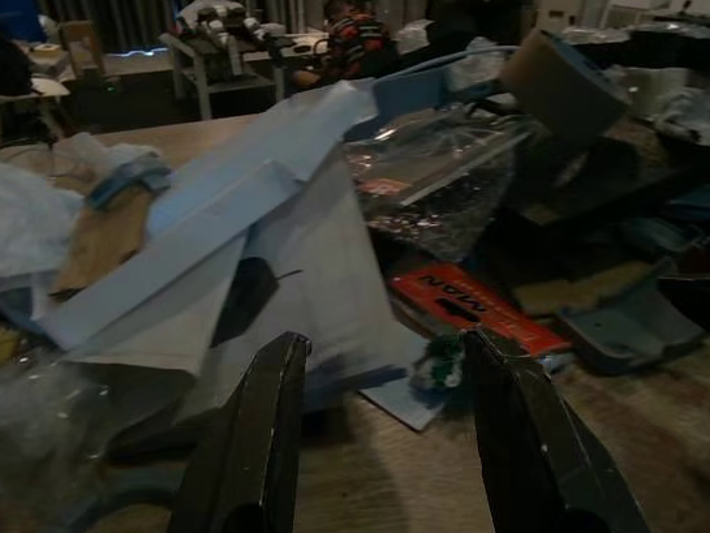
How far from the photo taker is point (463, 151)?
31.9 cm

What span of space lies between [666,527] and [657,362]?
0.09 m

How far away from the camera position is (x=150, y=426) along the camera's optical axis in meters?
0.20

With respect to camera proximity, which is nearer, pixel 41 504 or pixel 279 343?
pixel 279 343

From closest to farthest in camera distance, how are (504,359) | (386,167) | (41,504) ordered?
(504,359), (41,504), (386,167)

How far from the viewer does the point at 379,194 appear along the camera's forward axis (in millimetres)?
289

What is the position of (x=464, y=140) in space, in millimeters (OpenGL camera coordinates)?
(66, 77, -330)

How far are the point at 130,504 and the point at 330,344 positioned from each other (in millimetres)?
92

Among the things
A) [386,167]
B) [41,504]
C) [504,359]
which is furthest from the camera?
[386,167]

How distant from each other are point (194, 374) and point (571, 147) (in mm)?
264

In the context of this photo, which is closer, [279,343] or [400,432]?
[279,343]

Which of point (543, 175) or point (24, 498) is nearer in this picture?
point (24, 498)

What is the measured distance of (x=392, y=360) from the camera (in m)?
0.20

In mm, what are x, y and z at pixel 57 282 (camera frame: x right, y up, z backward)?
(-127, -7, -227)

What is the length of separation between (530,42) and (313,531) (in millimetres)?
309

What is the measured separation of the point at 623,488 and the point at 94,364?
0.18 meters

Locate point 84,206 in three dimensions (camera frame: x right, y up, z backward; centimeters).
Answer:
(-14.4, 3.2, -28.3)

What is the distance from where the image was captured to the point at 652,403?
234mm

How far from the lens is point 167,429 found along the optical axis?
0.20 meters

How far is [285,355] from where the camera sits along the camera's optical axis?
0.09m

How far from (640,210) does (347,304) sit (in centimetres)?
20.8

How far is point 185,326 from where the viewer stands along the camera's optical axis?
0.20 metres

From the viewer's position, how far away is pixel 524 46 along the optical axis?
1.134 feet
